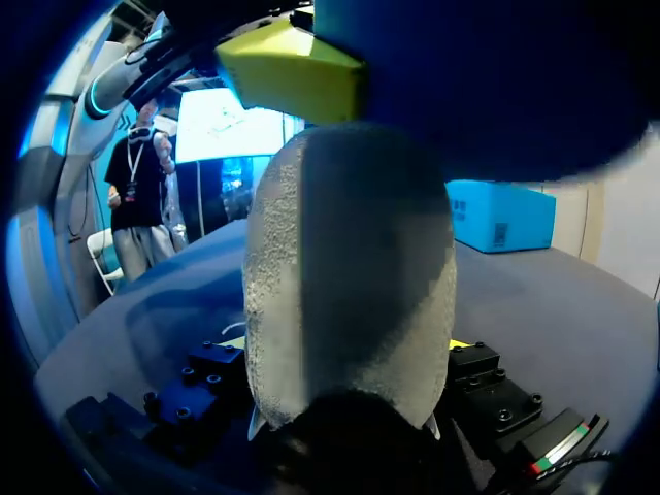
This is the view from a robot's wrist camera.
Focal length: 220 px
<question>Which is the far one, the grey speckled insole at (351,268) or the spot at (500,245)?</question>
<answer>The spot at (500,245).</answer>
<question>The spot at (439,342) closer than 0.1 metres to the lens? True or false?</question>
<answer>True.</answer>
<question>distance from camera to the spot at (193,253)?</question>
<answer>Approximately 0.376 metres.</answer>
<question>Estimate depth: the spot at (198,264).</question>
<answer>Approximately 0.316 metres.</answer>
